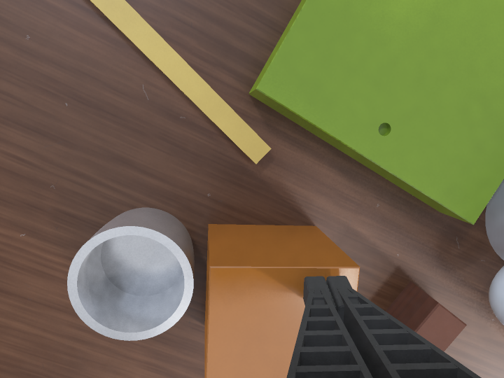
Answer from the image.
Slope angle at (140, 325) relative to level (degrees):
90
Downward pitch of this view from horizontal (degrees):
77
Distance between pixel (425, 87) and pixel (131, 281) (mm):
181
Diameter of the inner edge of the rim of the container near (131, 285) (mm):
46
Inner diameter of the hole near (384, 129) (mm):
6
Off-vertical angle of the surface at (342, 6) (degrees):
90
